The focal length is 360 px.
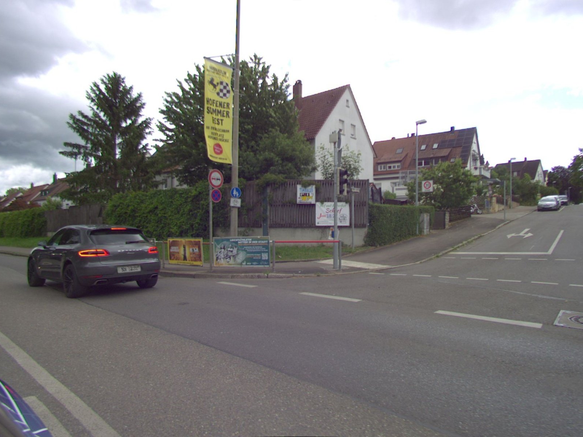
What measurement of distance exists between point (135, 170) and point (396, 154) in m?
37.2

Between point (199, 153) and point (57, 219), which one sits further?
point (57, 219)

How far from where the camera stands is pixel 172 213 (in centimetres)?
2018

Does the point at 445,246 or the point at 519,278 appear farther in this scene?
the point at 445,246

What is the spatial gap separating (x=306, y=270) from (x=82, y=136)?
27.7m

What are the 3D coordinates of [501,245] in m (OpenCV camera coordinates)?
(8.75, 1.08, 14.92)

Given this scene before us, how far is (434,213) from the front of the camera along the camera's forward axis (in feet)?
69.1

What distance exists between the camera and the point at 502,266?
10.1 m

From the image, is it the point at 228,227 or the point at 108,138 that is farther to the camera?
the point at 108,138

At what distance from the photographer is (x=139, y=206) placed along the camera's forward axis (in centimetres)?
2213

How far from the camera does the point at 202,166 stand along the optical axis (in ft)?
72.2

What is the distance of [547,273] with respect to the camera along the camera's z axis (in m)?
8.69

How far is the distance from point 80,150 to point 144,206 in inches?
628

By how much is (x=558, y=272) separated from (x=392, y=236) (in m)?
8.57

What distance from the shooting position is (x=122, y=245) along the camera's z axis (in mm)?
7206

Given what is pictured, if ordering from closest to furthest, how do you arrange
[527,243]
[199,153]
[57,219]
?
[527,243], [199,153], [57,219]

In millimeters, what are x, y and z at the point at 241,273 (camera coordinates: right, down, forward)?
(-1451, 1578, 10702)

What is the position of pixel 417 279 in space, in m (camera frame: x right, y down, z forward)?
(3.16, 1.50, 9.04)

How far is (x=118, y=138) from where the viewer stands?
109 feet

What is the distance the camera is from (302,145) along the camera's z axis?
2002 centimetres

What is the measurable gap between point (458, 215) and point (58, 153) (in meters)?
33.2

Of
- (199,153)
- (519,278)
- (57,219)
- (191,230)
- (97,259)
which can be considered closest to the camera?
(97,259)

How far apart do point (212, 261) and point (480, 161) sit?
146 ft
